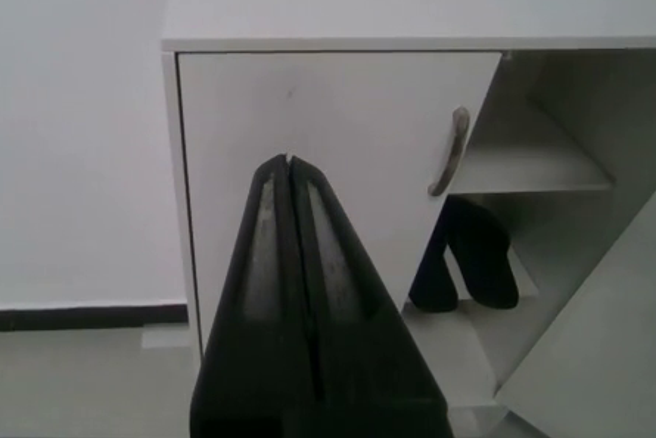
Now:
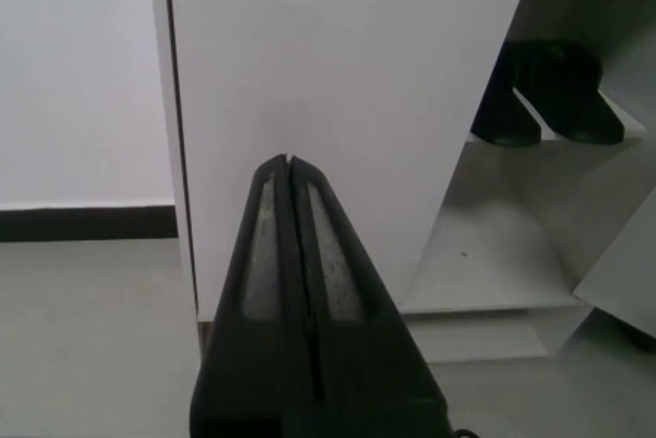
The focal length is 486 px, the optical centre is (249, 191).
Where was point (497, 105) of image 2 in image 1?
[427, 279]
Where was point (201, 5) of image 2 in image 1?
[218, 281]
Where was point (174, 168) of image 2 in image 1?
[196, 352]
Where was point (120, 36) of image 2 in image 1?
[148, 199]
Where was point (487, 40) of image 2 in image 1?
[404, 286]
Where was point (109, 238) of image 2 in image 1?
[132, 326]
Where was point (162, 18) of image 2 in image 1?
[194, 289]
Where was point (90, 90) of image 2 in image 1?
[123, 231]
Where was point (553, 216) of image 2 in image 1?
[482, 330]
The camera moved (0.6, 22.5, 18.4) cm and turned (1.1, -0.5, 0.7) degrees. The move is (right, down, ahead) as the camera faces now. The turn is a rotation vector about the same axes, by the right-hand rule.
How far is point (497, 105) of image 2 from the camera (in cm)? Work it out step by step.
Match in image 1: (427, 279)
Lens distortion: small
Without the rotation = (427, 279) rotated by (-1.1, 0.5, -0.7) degrees = (434, 287)
Shift in y = 287 - 105 = 182 px
Pixels from centre = 287 - 191 = 96 px
Depth = (focal length × move down - pixels from centre × move ahead) / shift = (486 × 22.5 - 96 × 18.4) / 182 = (10935 - 1766.4) / 182 = 9168.6 / 182 = 50.4 cm
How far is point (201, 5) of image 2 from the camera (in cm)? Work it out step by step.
Match in image 1: (218, 281)
Lens distortion: small
Without the rotation = (218, 281) rotated by (-1.1, 0.5, -0.7) degrees = (223, 291)
Shift in y = 291 - 5 = 286 px
Pixels from centre = 291 - 191 = 100 px
Depth = (focal length × move down - pixels from centre × move ahead) / shift = (486 × 22.5 - 100 × 18.4) / 286 = (10935 - 1840) / 286 = 9095 / 286 = 31.8 cm
